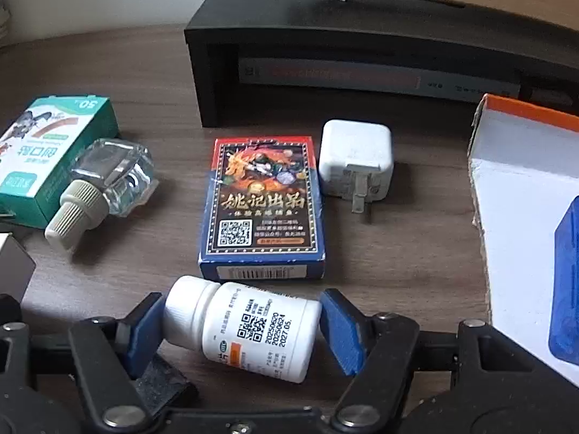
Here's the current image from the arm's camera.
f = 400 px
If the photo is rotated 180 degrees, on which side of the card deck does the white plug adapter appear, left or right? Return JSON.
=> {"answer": "left"}
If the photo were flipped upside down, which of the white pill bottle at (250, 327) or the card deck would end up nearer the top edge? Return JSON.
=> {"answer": "the white pill bottle"}
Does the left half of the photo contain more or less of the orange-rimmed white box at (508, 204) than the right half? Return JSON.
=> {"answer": "less"}
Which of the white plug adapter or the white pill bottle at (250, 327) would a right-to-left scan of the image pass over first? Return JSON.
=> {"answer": "the white plug adapter"}
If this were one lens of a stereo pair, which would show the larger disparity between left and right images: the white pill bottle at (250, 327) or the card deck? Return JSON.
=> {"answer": "the white pill bottle"}
